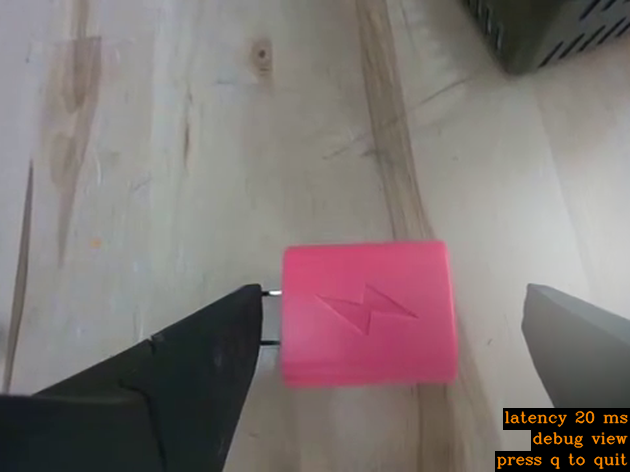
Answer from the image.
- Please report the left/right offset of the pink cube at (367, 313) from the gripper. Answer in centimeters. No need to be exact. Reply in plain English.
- It's 1 cm to the left.
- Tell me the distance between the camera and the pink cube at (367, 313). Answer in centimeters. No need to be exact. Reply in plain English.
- Roughly 9 cm.
